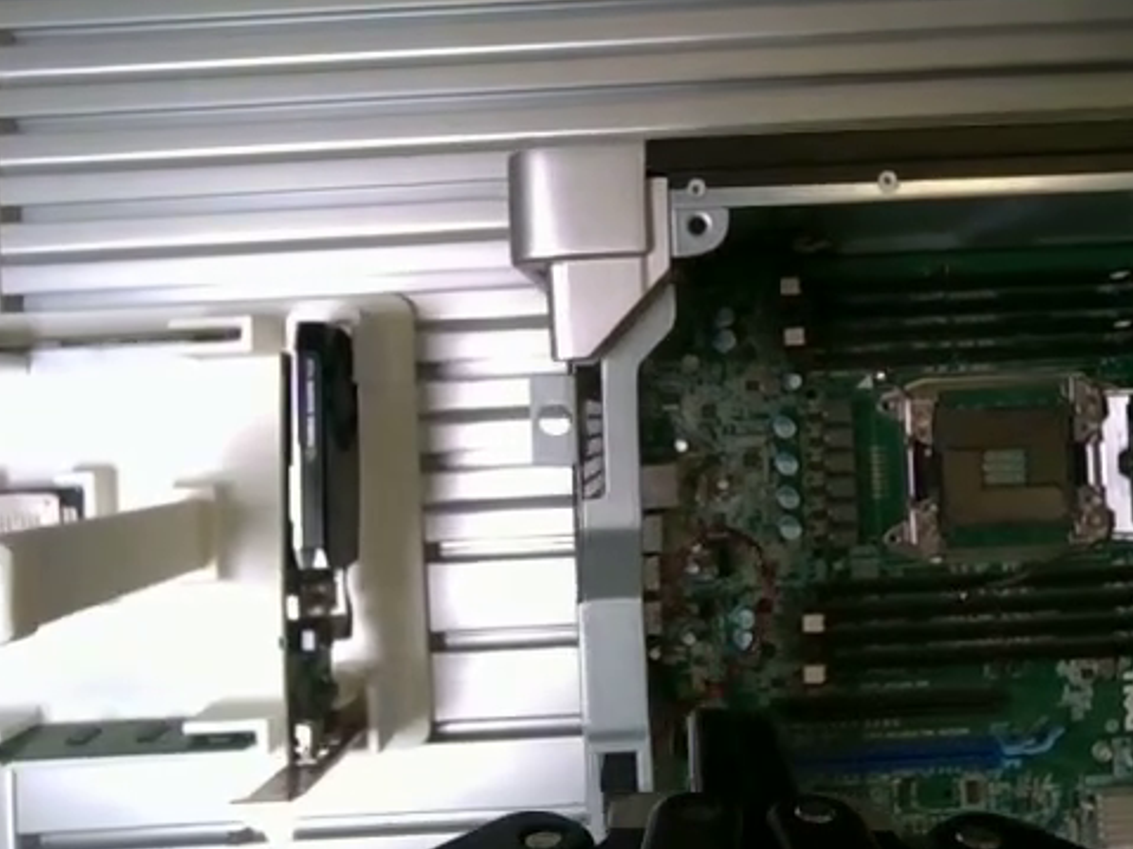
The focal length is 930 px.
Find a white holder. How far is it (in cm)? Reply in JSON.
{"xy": [386, 592], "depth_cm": 39.9}
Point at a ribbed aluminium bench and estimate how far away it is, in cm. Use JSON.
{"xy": [244, 46], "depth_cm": 41.7}
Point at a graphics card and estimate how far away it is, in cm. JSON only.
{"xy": [318, 483], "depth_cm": 33.4}
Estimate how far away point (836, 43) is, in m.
0.416
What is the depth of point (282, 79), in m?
0.416
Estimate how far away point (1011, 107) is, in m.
0.416
